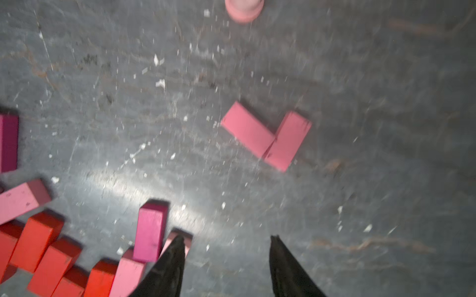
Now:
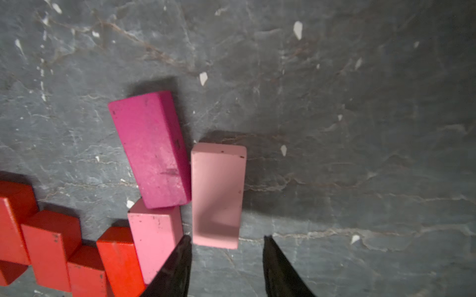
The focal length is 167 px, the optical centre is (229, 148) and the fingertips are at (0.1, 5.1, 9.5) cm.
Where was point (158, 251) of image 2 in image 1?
[126, 284]
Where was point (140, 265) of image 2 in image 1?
[110, 291]
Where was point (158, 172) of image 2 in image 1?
[147, 243]
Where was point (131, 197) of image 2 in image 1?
[123, 247]
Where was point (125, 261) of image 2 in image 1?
[102, 286]
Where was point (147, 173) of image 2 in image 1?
[142, 242]
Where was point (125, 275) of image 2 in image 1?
[97, 295]
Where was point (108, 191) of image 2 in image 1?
[110, 240]
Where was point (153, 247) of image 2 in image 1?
[124, 281]
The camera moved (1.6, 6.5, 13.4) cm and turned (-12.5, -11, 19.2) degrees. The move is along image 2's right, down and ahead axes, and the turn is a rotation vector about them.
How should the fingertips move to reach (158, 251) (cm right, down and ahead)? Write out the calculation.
In image 1: (126, 284)
Lens distortion: small, but non-square pixels can throw off triangulation
Depth ≈ 11.2 cm
Right of the camera ≈ -4.8 cm
Down from the camera ≈ 6.4 cm
From the fingertips = (right, down, depth) - fingertips = (-4.8, 6.4, 11.2) - (0.1, 5.1, 9.5) = (-4.9, 1.3, 1.7) cm
Would the fingertips close on that exact spot? no
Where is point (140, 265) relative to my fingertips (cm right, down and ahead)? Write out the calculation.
In image 1: (110, 291)
Lens distortion: small, but non-square pixels can throw off triangulation
Depth ≈ 11.8 cm
Right of the camera ≈ -6.3 cm
Down from the camera ≈ 7.8 cm
From the fingertips = (right, down, depth) - fingertips = (-6.3, 7.8, 11.8) - (0.1, 5.1, 9.5) = (-6.4, 2.7, 2.3) cm
Would the fingertips close on that exact spot? no
